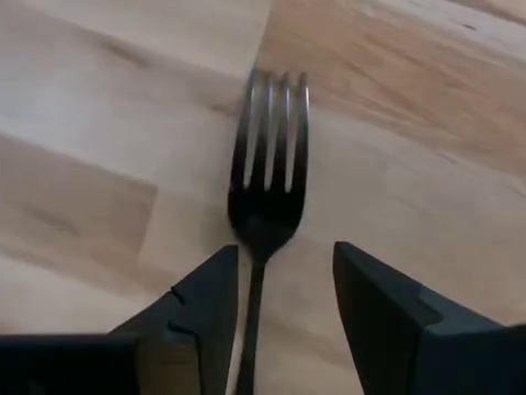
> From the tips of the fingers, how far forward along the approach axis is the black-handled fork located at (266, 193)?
~13 millimetres
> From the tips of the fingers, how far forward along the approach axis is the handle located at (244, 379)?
~9 millimetres
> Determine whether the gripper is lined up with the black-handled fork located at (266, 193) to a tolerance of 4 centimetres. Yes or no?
Yes
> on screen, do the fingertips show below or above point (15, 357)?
Above
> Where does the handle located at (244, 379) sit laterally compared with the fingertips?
Left 14 millimetres
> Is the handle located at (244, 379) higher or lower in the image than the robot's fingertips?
Lower
